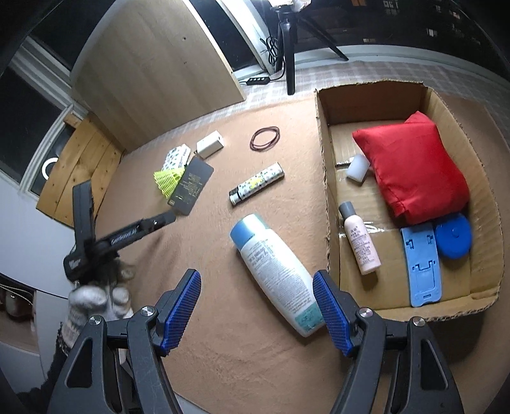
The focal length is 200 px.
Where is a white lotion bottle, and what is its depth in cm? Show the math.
Position in the image: (279, 272)
Edges: (261, 288), (298, 260)
Size in pixels = sqrt((298 - 261)**2 + (288 - 260)**2) = 46 px
Physical size ~ 4.6 cm
Depth = focal length * physical size / size in pixels = 200 * 4.6 / 46 = 20.0 cm
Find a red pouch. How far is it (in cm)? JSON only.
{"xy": [418, 178], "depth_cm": 13.3}
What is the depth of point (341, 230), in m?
0.189
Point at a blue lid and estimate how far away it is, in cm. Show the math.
Position in the image: (247, 227)
Edges: (233, 241), (261, 219)
Size in pixels = sqrt((261 - 233)**2 + (241 - 219)**2) = 36 px
Physical size ~ 4.1 cm
Depth = focal length * physical size / size in pixels = 200 * 4.1 / 36 = 22.8 cm
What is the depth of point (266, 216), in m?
0.245
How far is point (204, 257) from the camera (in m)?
0.265
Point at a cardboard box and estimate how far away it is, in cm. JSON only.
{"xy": [383, 110], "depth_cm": 19.5}
